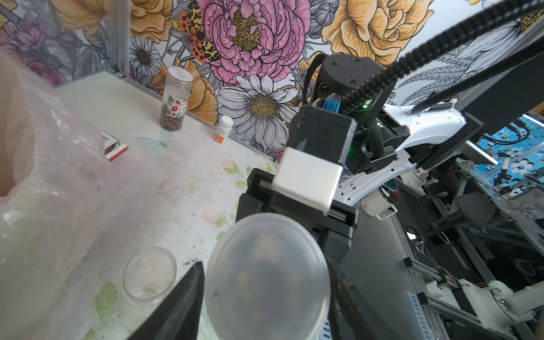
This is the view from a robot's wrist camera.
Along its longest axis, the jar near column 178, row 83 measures 17.3cm.
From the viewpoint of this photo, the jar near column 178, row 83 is 49.4cm away.
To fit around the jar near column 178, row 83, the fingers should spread 6.6cm.
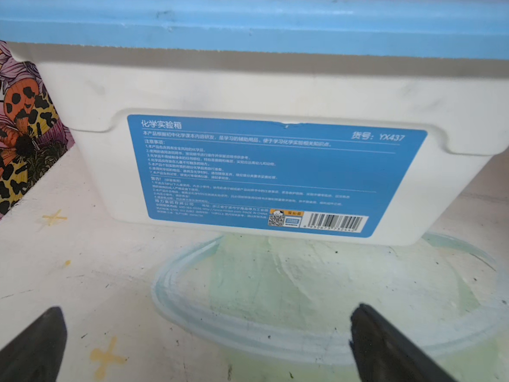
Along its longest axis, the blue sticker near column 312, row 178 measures 17.6cm.
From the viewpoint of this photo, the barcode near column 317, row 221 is 22.2cm away.
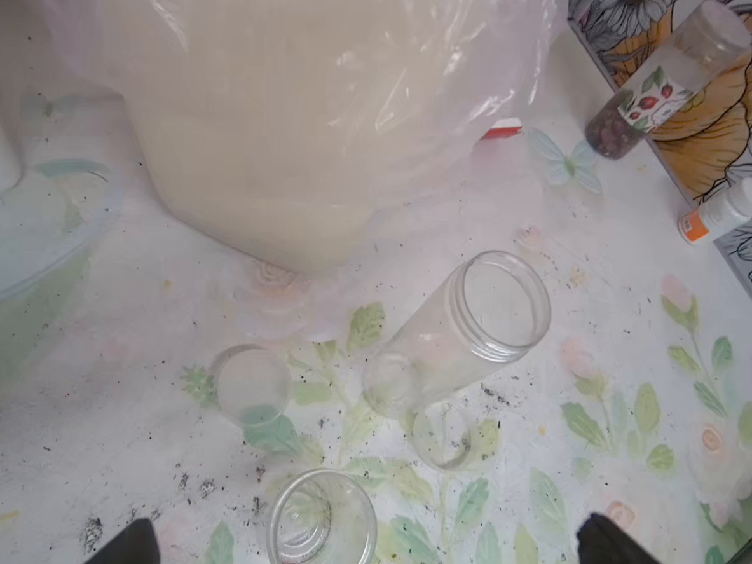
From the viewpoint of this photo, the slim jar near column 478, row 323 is 20.6cm away.
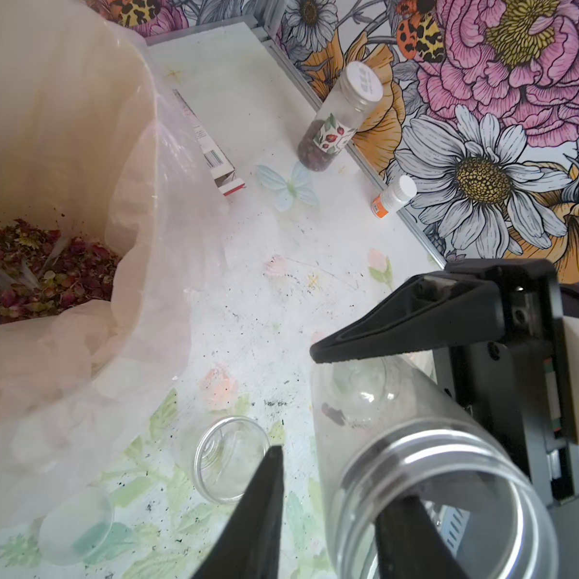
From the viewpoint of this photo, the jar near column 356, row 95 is 45.3cm away.
